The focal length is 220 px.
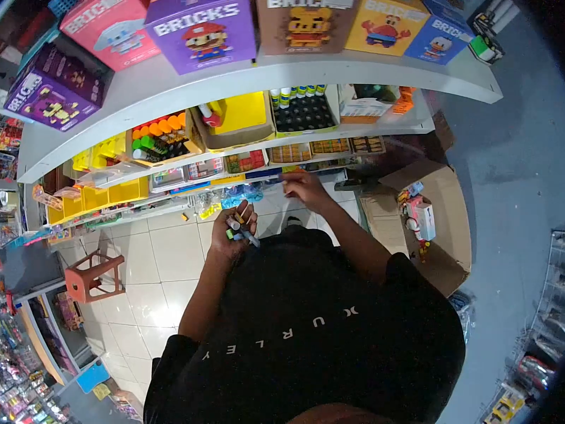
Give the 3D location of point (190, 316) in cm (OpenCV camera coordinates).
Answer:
(-19.6, 22.8, 40.3)

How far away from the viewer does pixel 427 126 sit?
445 mm

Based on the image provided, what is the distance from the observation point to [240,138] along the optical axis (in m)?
0.418

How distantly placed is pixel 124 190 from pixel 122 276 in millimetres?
1166

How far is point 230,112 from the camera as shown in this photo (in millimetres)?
414

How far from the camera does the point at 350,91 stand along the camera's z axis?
0.307 m

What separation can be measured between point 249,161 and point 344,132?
358 millimetres

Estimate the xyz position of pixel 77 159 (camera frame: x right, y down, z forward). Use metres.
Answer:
(-0.456, -0.124, 0.316)

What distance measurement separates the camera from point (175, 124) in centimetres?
33.9

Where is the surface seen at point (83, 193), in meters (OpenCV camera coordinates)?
(-0.811, -0.081, 0.613)

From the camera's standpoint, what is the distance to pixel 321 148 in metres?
0.710

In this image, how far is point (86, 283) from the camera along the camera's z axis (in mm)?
1261

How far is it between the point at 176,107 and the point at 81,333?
2.720m

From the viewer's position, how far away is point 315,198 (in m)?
0.514

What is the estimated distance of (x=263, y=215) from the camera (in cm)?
139.0

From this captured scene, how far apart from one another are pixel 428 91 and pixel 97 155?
83.1 centimetres

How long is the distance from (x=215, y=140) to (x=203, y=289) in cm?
32.3
